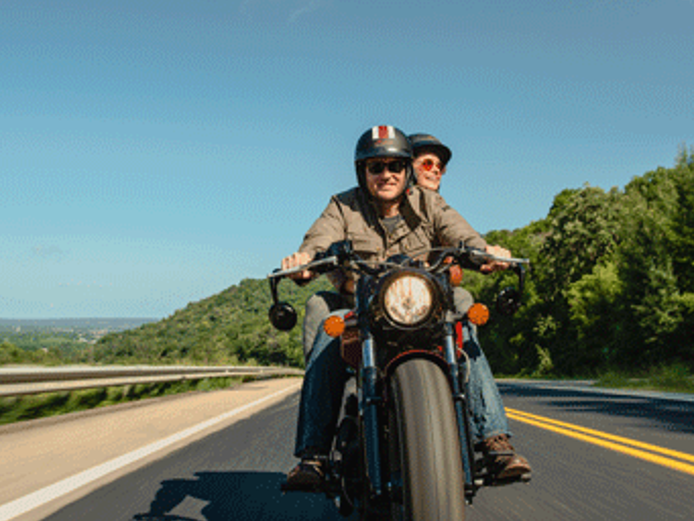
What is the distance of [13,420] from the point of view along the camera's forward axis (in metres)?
10.0

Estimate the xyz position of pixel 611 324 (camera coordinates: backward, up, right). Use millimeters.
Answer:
(-51468, -4020, 16715)

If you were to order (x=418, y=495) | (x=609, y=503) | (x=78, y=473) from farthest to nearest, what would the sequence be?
1. (x=78, y=473)
2. (x=609, y=503)
3. (x=418, y=495)

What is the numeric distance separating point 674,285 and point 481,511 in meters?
38.0

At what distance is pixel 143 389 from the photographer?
17.2 metres

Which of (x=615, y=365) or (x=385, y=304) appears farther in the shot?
(x=615, y=365)

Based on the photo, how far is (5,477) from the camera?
5.84 m

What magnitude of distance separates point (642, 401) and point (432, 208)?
1192 cm

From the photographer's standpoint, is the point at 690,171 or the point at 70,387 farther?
the point at 690,171

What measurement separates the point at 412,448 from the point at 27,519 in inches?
106

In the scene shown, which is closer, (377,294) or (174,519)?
(377,294)

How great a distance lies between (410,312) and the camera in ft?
9.89

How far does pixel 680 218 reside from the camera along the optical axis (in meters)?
40.0

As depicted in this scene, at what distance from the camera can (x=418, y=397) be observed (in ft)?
9.10

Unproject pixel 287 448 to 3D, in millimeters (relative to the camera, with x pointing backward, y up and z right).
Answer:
(-7946, -1800, -562)

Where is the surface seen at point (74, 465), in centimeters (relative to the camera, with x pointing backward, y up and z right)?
(-654, -160, -214)

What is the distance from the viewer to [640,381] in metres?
29.1

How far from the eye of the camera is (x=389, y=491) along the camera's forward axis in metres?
2.84

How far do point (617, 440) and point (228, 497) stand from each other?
438cm

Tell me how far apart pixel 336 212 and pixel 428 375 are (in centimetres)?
149

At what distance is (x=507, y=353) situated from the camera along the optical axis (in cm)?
7836

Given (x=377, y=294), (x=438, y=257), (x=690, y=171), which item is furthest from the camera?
(x=690, y=171)

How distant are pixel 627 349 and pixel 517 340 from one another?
2595 cm
